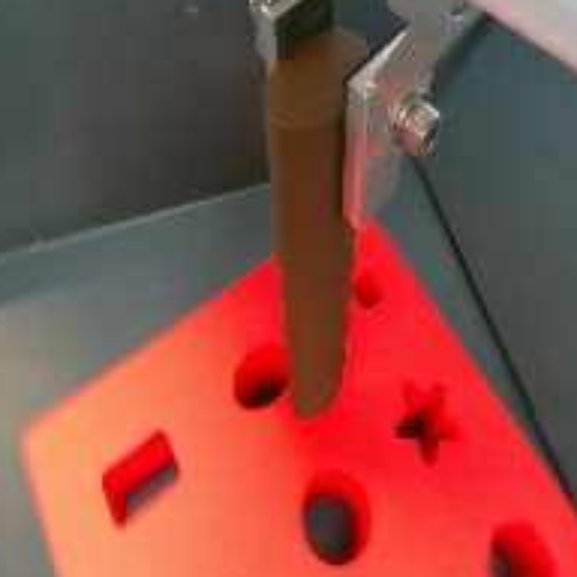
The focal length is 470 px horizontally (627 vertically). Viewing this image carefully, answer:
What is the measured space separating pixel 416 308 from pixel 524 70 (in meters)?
0.18

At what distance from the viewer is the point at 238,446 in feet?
0.84

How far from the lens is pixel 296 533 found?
0.24 m

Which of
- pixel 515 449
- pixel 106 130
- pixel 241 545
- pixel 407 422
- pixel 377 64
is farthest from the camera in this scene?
pixel 106 130

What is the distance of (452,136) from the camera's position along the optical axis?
383mm

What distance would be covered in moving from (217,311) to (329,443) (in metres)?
0.09

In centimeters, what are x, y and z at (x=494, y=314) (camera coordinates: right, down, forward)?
(15.3, 1.4, 34.3)

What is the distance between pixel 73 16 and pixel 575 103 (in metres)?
0.34

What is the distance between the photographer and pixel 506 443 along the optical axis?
262mm

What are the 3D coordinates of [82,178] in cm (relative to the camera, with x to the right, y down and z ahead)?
(-14.9, -6.0, 34.1)

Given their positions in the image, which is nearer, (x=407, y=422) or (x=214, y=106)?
(x=407, y=422)

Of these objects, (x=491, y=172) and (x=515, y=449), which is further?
(x=491, y=172)

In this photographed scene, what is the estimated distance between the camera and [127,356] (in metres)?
0.33

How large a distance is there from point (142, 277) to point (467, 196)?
0.26 metres

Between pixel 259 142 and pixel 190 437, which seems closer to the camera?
pixel 190 437

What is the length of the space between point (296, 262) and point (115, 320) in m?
0.22

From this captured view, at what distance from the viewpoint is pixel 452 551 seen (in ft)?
0.78

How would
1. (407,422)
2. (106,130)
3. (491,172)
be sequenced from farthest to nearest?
(491,172), (106,130), (407,422)

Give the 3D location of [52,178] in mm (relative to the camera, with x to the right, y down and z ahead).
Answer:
(-167, -58, 335)

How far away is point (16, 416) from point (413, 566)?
249 mm

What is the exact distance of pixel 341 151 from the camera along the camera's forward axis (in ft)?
0.41

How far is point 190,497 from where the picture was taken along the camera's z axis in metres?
0.24

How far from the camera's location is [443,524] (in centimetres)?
24.4
